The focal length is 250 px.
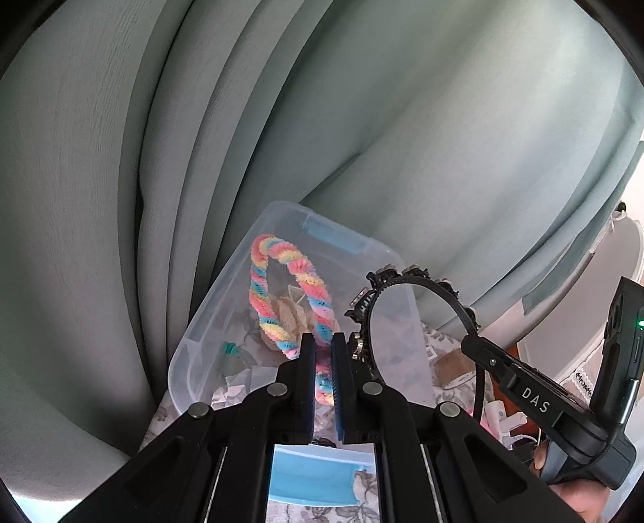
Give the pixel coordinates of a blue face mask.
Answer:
(317,474)

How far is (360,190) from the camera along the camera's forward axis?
0.38 m

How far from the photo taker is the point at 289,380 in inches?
3.30

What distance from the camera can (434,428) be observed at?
0.06 meters

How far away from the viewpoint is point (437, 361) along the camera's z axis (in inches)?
16.39

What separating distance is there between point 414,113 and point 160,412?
19.15 inches

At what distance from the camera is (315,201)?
1.412 ft

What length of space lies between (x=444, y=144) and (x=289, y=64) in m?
0.24

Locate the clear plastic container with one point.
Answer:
(206, 318)

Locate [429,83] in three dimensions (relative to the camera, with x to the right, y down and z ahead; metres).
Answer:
(0.146, -0.245, 0.257)

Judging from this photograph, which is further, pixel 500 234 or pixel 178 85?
pixel 500 234

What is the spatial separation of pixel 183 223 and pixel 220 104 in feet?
0.38

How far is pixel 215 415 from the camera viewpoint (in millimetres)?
64

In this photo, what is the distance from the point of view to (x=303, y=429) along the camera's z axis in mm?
64

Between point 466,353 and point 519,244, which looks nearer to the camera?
point 466,353

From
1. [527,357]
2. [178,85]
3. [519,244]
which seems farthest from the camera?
[527,357]

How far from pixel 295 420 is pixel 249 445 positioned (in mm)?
19

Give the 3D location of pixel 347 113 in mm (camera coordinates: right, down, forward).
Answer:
(38, -217, 323)

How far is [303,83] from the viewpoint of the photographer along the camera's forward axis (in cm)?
29.2

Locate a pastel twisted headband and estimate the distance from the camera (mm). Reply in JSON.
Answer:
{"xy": [317, 297], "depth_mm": 115}
